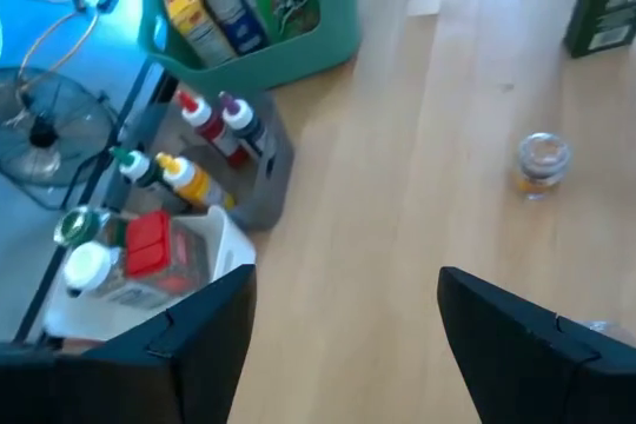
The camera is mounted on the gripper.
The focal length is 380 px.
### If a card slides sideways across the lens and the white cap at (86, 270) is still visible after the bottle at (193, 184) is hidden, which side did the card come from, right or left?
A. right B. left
A. right

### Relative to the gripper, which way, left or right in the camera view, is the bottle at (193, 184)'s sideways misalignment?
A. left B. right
A. left

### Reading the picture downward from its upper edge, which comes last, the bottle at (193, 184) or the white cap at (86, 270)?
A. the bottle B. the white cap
B. the white cap

